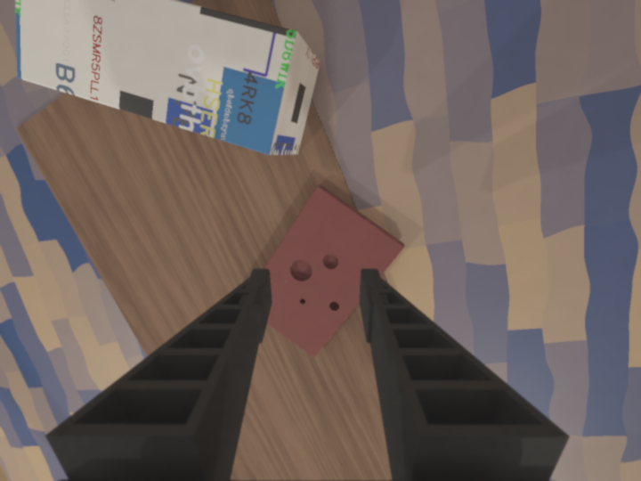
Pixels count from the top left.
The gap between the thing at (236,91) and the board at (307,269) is 0.9 inches.
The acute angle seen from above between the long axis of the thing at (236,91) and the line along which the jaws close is 16 deg.
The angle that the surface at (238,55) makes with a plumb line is 90 deg.
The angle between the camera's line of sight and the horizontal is 71 deg.
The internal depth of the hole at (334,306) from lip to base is 0.2 inches.
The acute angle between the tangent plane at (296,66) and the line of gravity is 0 deg.
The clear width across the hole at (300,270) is 0.6 inches.
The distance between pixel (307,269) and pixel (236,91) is 4.4 inches.
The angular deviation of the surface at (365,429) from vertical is 90 deg.
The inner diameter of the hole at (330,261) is 0.4 inches.
